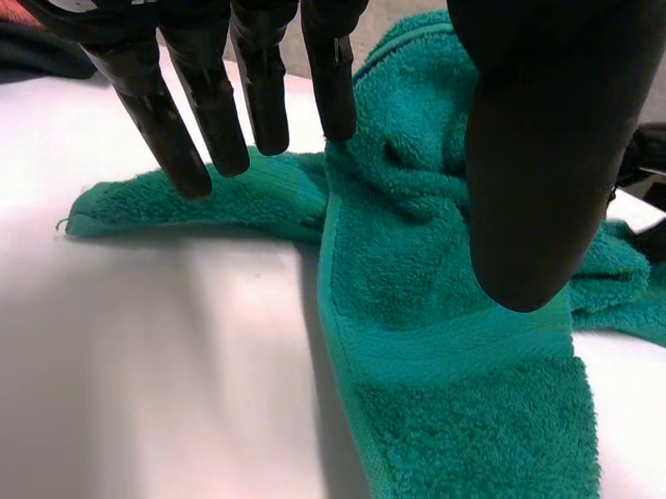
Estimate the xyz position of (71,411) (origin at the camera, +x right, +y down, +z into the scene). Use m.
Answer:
(-0.086, 0.052, 0.132)

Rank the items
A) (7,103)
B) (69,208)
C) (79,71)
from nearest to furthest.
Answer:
(69,208), (7,103), (79,71)

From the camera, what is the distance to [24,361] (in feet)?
0.459

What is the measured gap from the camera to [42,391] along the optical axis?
0.441 ft

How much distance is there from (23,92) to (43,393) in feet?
0.911

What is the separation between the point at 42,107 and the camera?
29.3 cm

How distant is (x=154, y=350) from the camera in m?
0.160

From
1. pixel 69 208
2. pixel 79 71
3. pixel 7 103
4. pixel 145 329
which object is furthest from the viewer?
pixel 79 71

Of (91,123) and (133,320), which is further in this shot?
(91,123)

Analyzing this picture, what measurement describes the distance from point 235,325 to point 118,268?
6.0 centimetres

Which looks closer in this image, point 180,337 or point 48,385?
point 48,385

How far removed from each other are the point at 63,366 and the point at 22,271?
0.049 metres

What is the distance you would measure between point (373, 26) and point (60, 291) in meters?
0.770

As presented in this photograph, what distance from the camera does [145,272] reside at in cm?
18.8

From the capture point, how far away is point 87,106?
1.048 feet

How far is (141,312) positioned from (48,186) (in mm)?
104

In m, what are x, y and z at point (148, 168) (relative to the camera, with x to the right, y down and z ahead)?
(-0.121, -0.055, 0.266)

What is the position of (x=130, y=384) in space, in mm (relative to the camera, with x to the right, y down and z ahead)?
(-73, 47, 146)

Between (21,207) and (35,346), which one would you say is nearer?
(35,346)

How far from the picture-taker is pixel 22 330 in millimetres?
149

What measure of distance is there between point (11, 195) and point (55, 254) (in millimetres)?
52

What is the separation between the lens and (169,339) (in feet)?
0.544

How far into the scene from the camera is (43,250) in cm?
17.8
